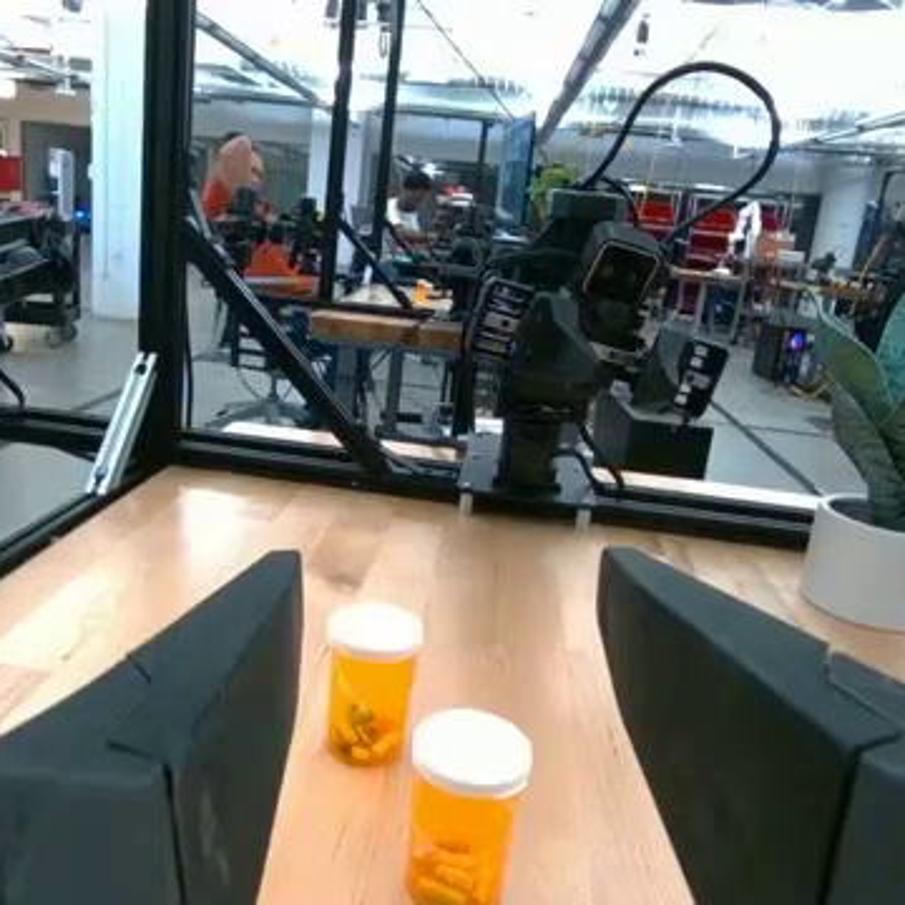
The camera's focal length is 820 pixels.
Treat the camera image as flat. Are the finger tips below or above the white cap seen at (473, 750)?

above

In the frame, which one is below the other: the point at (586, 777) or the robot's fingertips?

the point at (586, 777)

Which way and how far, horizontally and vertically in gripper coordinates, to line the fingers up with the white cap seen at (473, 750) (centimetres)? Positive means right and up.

(2.1, -15.6)

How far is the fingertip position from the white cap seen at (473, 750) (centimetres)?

21.6

